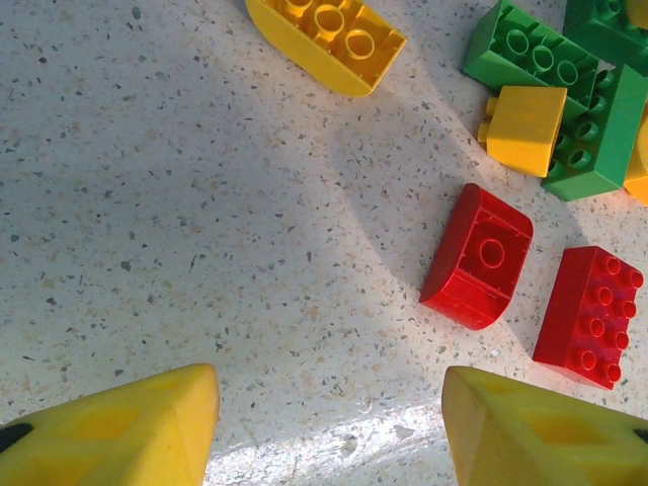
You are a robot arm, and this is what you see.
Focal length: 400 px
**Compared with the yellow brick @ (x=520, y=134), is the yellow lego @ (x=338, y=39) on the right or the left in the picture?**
left

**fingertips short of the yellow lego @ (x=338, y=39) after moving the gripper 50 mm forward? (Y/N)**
Y

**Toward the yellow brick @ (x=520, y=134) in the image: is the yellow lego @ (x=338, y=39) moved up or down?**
down

